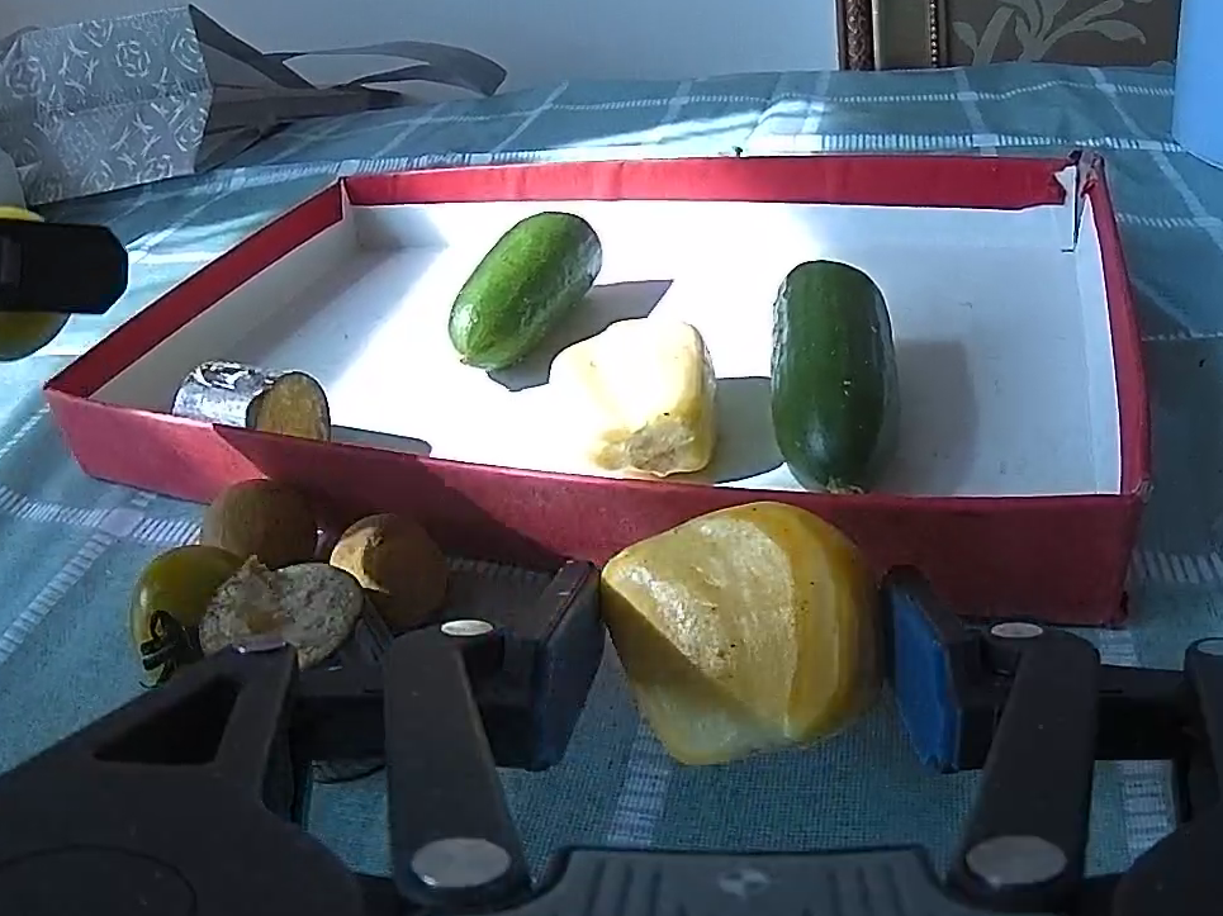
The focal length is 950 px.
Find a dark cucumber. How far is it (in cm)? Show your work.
Pixel: (833, 370)
Edge pixels: (771, 376), (897, 376)
Size in the image = 897 - 771 = 126 px
True size ~ 3.2 cm
Depth = focal length * true size / size in the image = 950 * 3.2 / 126 = 24.1 cm
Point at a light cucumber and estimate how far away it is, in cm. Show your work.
Pixel: (522, 290)
Edge pixels: (483, 256), (562, 323)
Size in the image = sqrt((562 - 483)**2 + (323 - 256)**2) = 104 px
True size ~ 3.3 cm
Depth = focal length * true size / size in the image = 950 * 3.3 / 104 = 30.1 cm
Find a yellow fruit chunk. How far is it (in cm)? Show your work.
Pixel: (649, 398)
Edge pixels: (583, 412), (714, 386)
Size in the image = sqrt((714 - 583)**2 + (412 - 386)**2) = 134 px
True size ~ 3.3 cm
Depth = focal length * true size / size in the image = 950 * 3.3 / 134 = 23.4 cm
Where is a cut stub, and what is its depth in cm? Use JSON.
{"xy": [288, 611], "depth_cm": 16.3}
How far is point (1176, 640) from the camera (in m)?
0.17
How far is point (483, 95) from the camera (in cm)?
65.9
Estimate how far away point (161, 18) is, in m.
0.51
